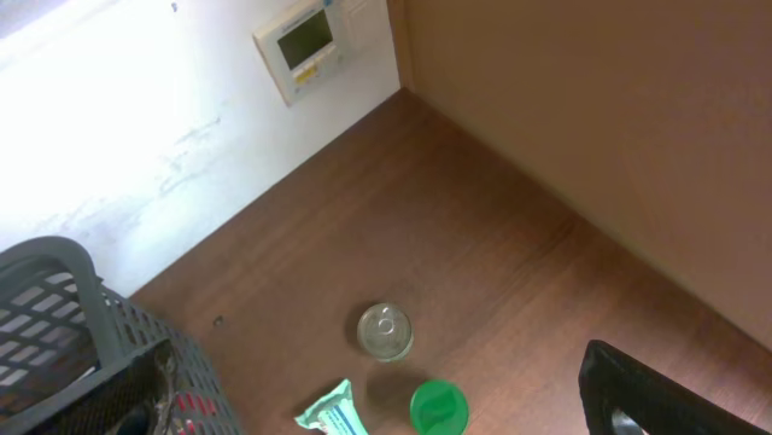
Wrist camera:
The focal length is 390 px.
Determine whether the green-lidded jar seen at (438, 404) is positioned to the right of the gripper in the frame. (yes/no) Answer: yes
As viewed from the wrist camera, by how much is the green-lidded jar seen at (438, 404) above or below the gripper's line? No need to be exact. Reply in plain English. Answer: Looking through the wrist camera, the vertical separation between the gripper's forward line and the green-lidded jar seen at (438, 404) is 30 cm down.
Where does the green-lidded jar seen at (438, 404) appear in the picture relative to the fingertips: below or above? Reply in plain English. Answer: In the picture, the green-lidded jar seen at (438, 404) is below the fingertips.
